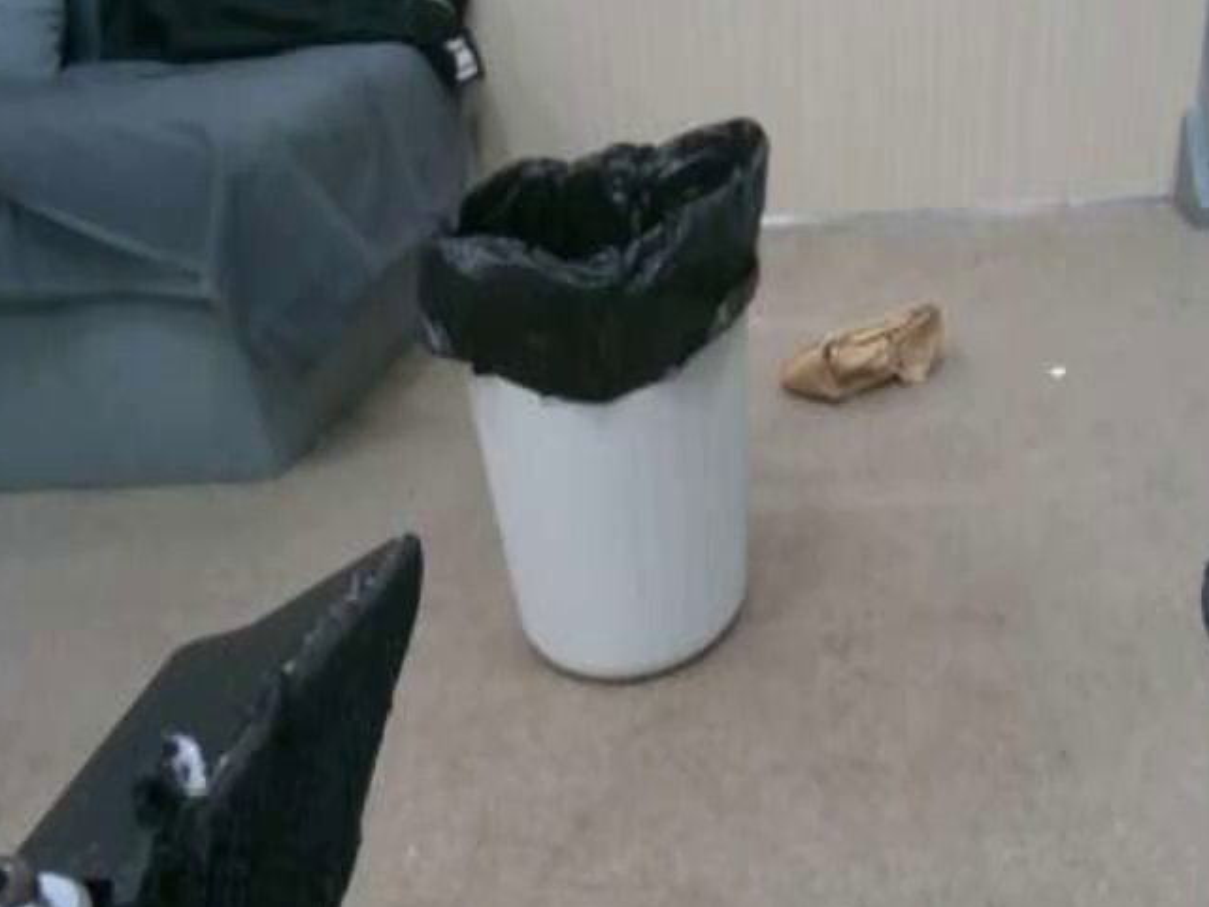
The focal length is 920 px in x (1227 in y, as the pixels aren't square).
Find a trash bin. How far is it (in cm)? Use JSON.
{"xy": [593, 280], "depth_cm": 57.0}
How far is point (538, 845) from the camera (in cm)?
58.8
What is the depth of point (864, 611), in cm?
74.3
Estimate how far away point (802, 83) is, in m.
1.522
